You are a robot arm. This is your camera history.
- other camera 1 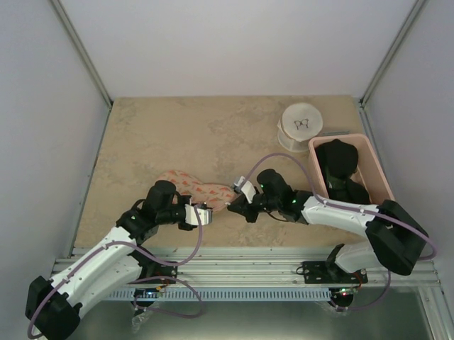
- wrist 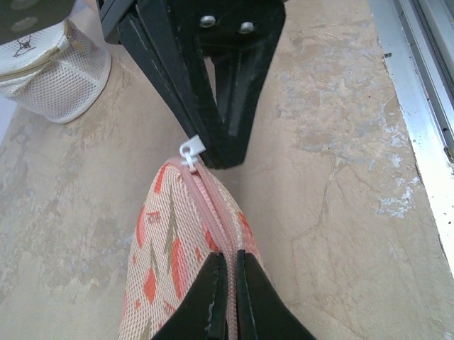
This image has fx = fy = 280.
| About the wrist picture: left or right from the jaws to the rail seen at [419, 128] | Right |
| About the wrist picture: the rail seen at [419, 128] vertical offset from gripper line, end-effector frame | Up by 12 mm |
